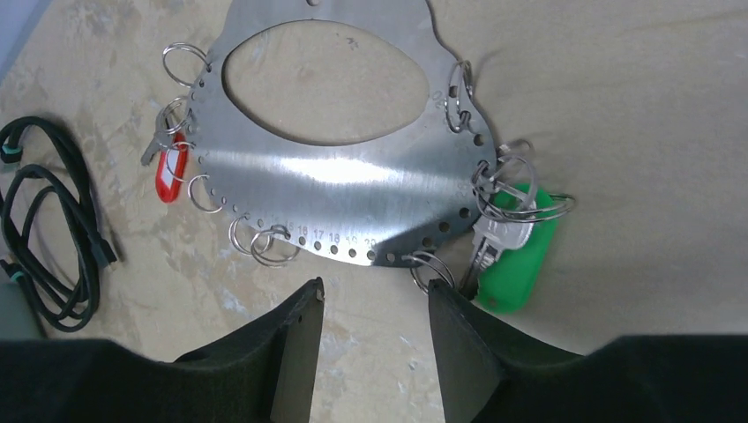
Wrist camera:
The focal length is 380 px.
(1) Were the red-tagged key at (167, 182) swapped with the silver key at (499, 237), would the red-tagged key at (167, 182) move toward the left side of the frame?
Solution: No
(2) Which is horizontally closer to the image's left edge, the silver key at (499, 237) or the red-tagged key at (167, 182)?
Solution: The red-tagged key
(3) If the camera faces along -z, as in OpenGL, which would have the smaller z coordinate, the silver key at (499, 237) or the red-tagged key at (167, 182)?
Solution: The red-tagged key
